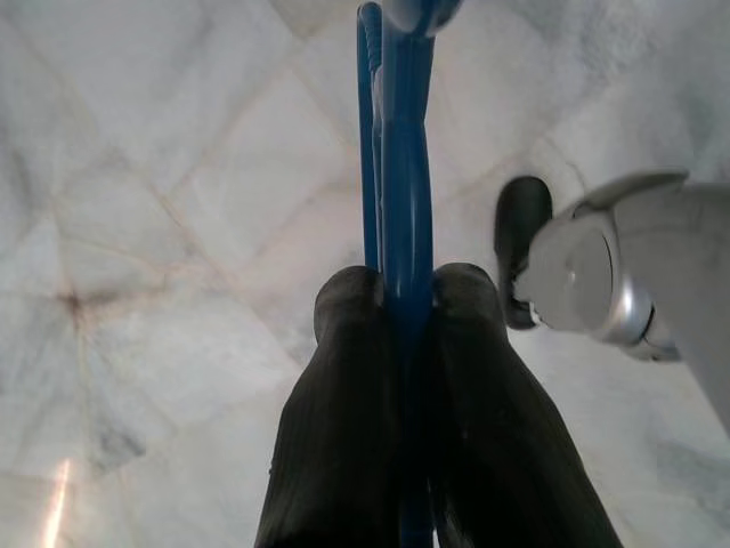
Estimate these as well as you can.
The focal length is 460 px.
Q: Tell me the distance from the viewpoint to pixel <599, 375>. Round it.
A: 60 cm
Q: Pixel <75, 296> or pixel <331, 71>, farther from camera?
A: pixel <75, 296>
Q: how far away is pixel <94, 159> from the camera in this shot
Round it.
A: 64 cm
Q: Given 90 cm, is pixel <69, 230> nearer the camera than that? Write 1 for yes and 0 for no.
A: 1
